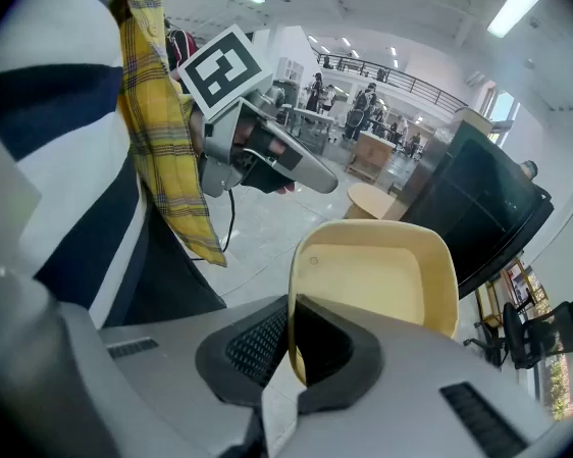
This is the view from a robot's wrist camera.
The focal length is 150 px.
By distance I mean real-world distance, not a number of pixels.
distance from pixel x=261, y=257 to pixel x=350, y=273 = 33 inches.
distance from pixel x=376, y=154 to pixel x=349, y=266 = 88 inches.
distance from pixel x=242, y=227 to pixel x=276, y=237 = 10 inches.
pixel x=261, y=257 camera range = 37 inches.
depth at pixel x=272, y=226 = 44 inches.
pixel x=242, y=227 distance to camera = 42 inches.
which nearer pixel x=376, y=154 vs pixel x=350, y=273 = Pixel x=350, y=273.
